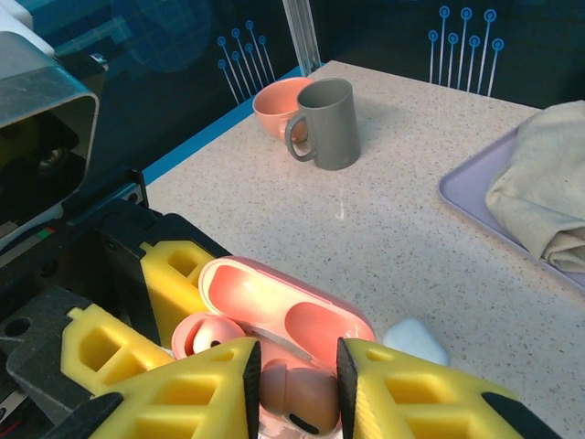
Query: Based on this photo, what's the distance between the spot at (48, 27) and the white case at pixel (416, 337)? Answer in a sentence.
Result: In the real scene, the spot at (48, 27) and the white case at pixel (416, 337) are separated by 67.3 centimetres, point to point.
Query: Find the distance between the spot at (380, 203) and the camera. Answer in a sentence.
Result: Seen from the camera, the spot at (380, 203) lies at a depth of 49.6 centimetres.
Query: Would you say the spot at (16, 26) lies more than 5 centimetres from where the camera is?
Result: yep
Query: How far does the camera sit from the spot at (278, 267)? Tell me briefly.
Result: The spot at (278, 267) is at a depth of 46.7 centimetres.
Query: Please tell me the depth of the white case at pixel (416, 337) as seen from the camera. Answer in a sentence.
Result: From where the picture was taken, the white case at pixel (416, 337) is about 34.2 centimetres away.
